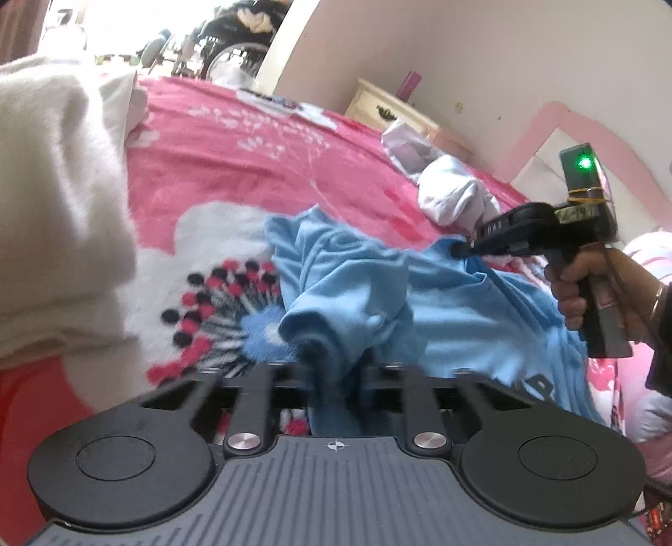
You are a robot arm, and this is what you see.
ok so the surface at x=402, y=122 and the surface at x=160, y=165, which one is further away from the camera in this shot
[a] the surface at x=402, y=122 [b] the surface at x=160, y=165
Answer: a
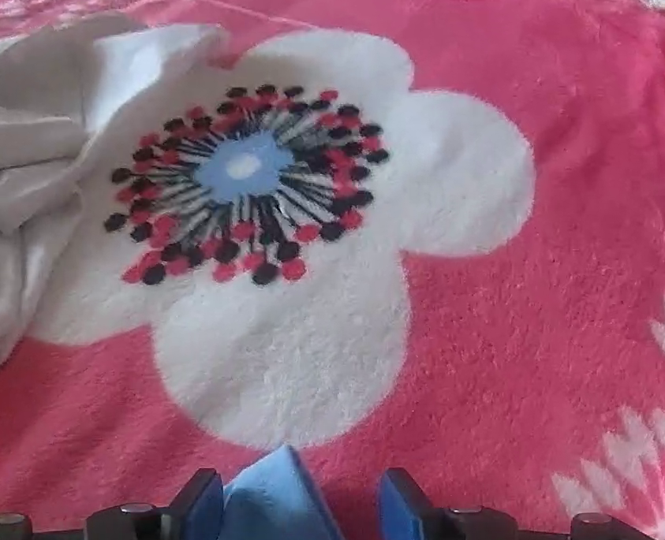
ok so the surface at x=222, y=462 and the surface at x=599, y=57, which one is further away from the camera in this shot
[a] the surface at x=222, y=462 [b] the surface at x=599, y=57
Answer: b
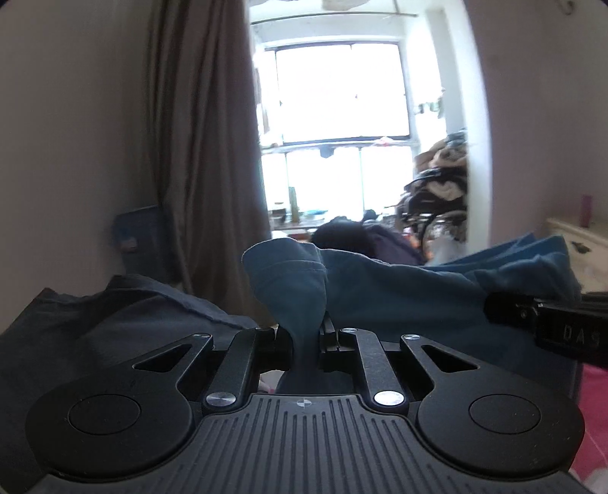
ok so the surface at x=339, y=8 and the surface at x=380, y=279, which one is further away from the camera in this shot
[a] the surface at x=339, y=8 [b] the surface at x=380, y=279
Answer: a
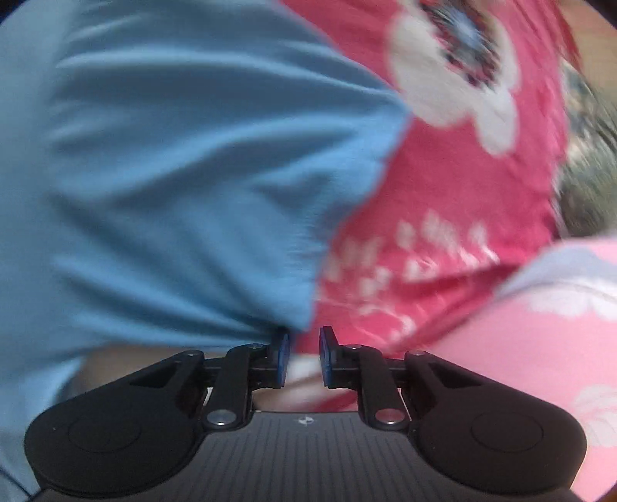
ok so the surface at x=218, y=238 and the surface at x=112, y=210, which one is further away from the camera in this shot
[a] the surface at x=218, y=238 [b] the surface at x=112, y=210
Answer: a
